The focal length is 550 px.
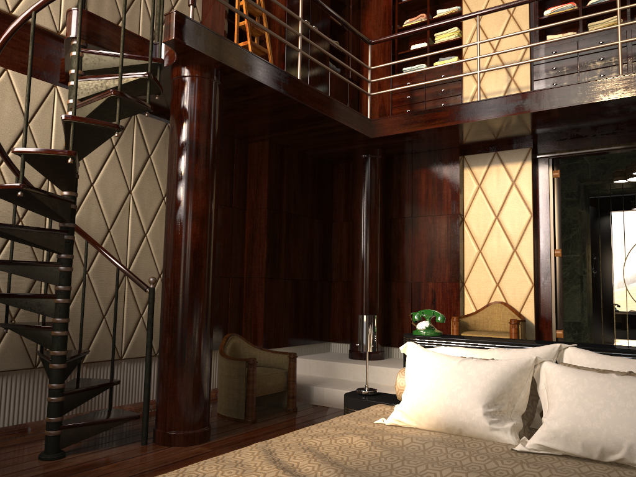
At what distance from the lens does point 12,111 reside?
3257 mm

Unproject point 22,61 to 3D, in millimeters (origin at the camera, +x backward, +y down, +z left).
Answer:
(-3421, -1101, 1834)

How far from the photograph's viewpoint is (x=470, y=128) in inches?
174

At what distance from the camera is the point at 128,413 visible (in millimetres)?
3134

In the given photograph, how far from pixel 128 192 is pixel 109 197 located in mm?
161

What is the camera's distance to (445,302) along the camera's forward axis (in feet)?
16.1

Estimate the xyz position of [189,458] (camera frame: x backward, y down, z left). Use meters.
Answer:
(-2.85, 1.14, 0.66)

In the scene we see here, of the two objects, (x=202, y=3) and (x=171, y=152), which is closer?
(x=171, y=152)

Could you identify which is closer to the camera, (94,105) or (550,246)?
(94,105)

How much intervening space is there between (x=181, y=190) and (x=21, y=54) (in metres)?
1.37

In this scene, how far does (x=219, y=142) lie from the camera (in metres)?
3.38

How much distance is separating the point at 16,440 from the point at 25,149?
5.58 ft

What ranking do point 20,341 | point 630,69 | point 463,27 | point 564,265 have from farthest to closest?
point 564,265, point 463,27, point 630,69, point 20,341

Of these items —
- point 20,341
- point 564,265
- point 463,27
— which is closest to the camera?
point 20,341

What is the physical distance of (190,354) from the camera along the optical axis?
3.12m

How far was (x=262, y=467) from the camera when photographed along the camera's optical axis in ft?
4.92

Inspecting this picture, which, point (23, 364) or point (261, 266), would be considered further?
point (261, 266)

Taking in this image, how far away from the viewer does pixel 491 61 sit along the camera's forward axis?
16.3 ft

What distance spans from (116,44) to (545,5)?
13.0 feet

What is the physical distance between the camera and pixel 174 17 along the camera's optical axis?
9.72 feet

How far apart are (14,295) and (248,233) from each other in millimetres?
2279

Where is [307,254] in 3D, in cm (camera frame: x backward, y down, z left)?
(-528, 15, 10)

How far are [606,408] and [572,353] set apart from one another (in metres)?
0.60
